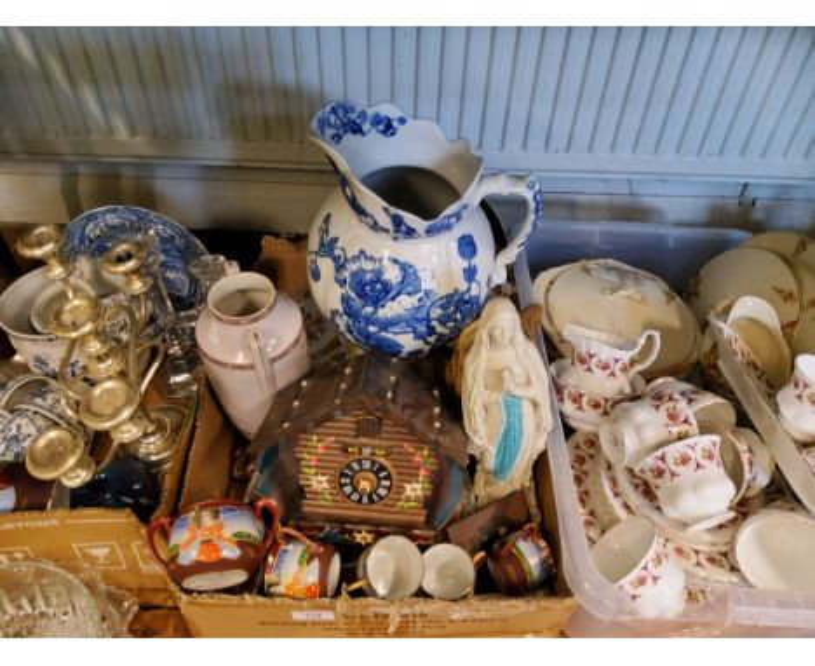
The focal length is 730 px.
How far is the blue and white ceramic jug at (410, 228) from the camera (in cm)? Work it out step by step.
Edges: (391, 103), (392, 355)
Actual span ~ 28.5 cm
Span in pixels = sqrt((392 - 391)**2 + (355 - 103)**2) = 252 px
Distance from the camera = focal length * actual span / span in pixels = 730 * 28.5 / 252 = 82.6 cm
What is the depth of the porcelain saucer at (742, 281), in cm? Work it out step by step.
Edges: (689, 287), (800, 311)
Actual span ~ 16.0 cm
Span in pixels = sqrt((800 - 689)**2 + (311 - 287)**2) = 114 px
Distance from the camera = focal length * actual span / span in pixels = 730 * 16.0 / 114 = 102.5 cm
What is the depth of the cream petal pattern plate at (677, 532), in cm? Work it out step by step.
Edges: (614, 479), (738, 526)
Actual span ~ 15.4 cm
Span in pixels = sqrt((738 - 614)**2 + (526 - 479)**2) = 133 px
Distance from the camera = focal length * actual span / span in pixels = 730 * 15.4 / 133 = 84.5 cm
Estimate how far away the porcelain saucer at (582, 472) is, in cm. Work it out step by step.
Edges: (584, 432), (589, 544)
Actual span ~ 14.3 cm
Span in pixels = sqrt((589 - 584)**2 + (544 - 432)**2) = 112 px
Distance from the camera = focal length * actual span / span in pixels = 730 * 14.3 / 112 = 93.2 cm
